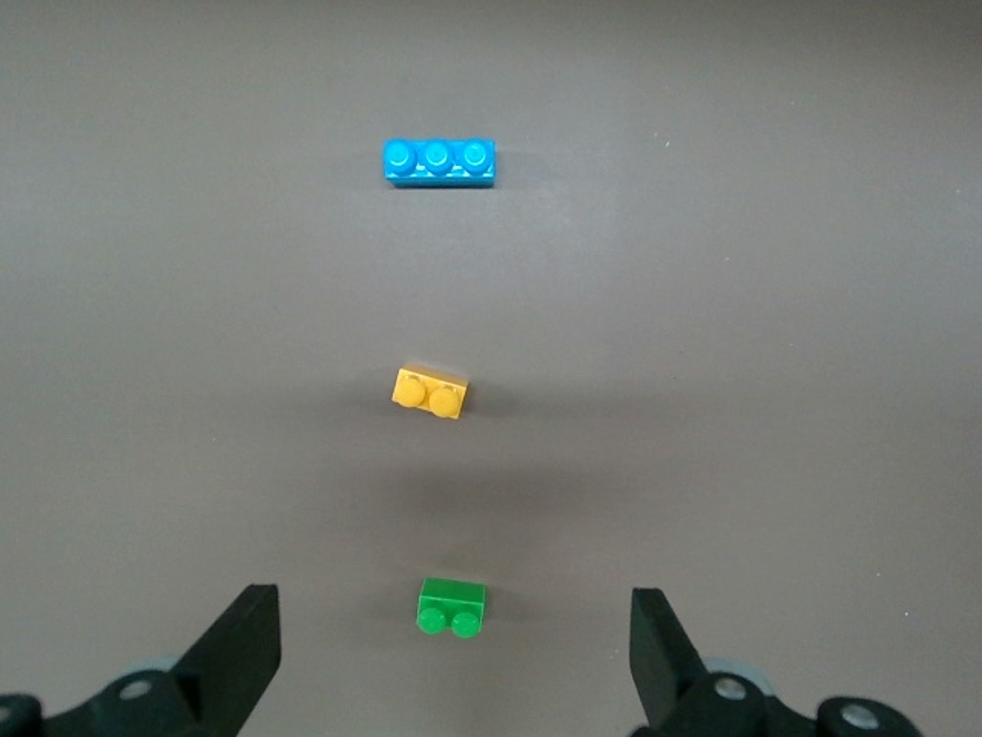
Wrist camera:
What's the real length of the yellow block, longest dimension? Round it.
6 cm end to end.

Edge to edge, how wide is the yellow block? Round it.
The yellow block: about 4 cm.

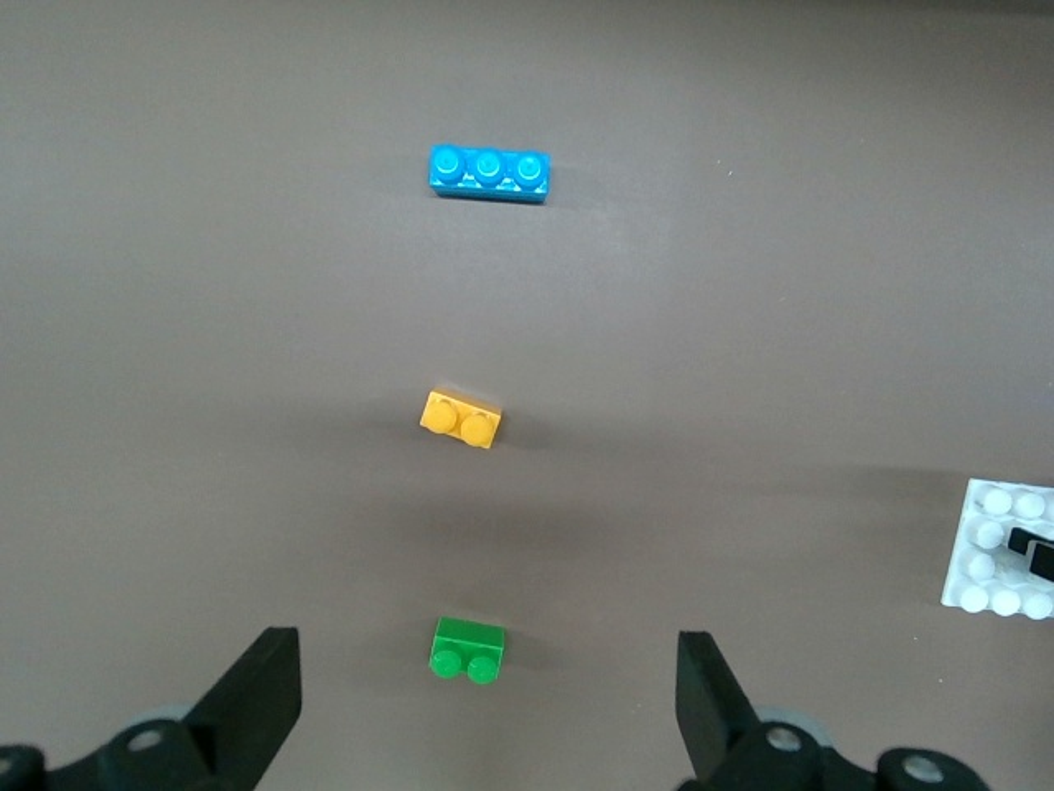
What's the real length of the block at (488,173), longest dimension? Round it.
9 cm end to end.

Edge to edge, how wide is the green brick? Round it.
The green brick: about 6 cm.

